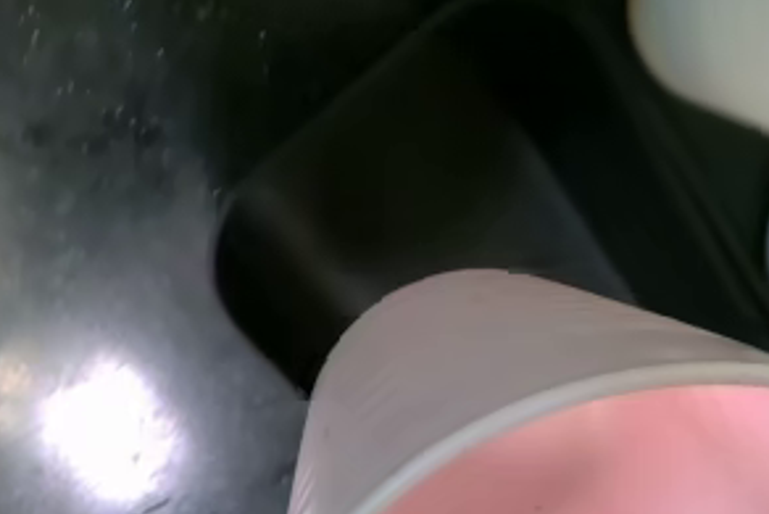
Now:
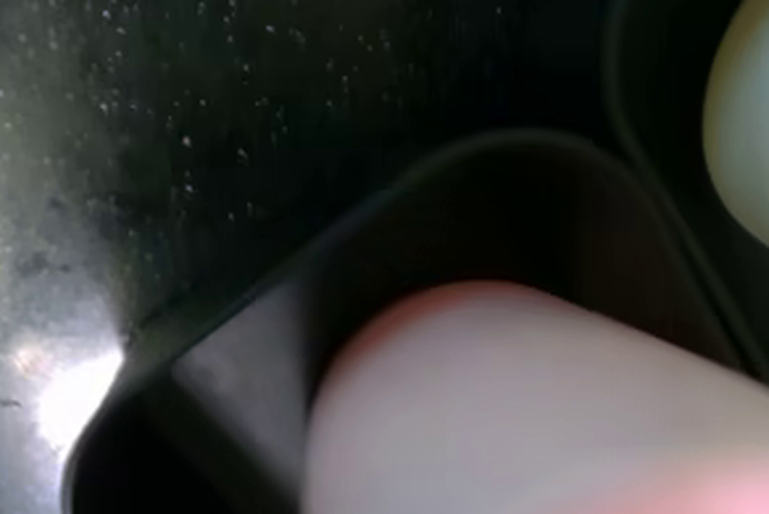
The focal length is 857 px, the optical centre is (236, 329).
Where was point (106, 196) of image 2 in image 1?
[189, 95]
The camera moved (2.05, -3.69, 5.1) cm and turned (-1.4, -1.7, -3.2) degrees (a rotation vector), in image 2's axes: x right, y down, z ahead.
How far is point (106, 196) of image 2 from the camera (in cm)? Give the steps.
Same point in image 1: (189, 95)
Lens distortion: small
Corrected for the turn = (189, 95) rotated by (1.4, 1.7, 3.2) degrees = (228, 71)
Parallax in y = 71 - 196 = -125 px
Pixels from centre = 71 - 329 = -258 px
Depth = (focal length * move down - pixels from centre * move ahead) / parallax = (857 * (-3.69) - (-258) * 5.1) / (-125) = (-3162.33 - (-1315.8)) / (-125) = -1846.53 / (-125) = 14.8 cm
